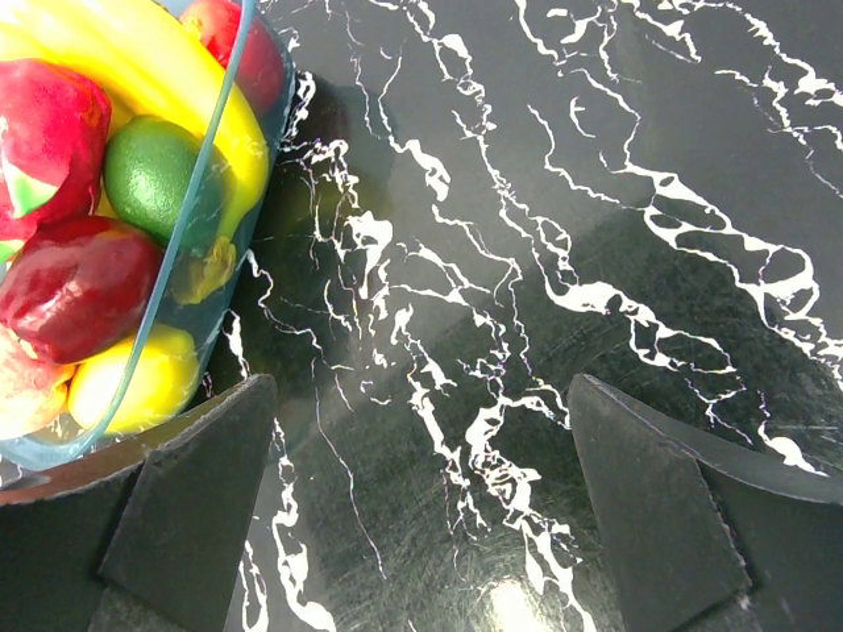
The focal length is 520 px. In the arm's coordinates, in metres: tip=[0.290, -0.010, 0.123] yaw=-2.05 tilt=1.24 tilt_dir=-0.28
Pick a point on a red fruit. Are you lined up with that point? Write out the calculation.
Red fruit: pixel (77, 286)
Going straight down, the gripper lands at: (545, 425)
Offset right in the picture ≈ -0.208 m
Offset up in the picture ≈ 0.075 m
Picture right, in the arm's axes = (cos(yaw), sin(yaw)) = (cos(-2.05), sin(-2.05)) = (-0.461, -0.887)
Picture up, in the arm's axes = (-sin(yaw), cos(yaw)) = (0.887, -0.461)
Move = offset right × picture right + offset up × picture up = -0.208 × (-0.461, -0.887) + 0.075 × (0.887, -0.461) = (0.162, 0.150) m
Goal = tip + move = (0.290, -0.010) + (0.162, 0.150) = (0.452, 0.140) m
Distance to move = √(0.162² + 0.150²) = 0.221 m
Lined up (within 0.02 m)? 0.221 ≥ 0.02, so no
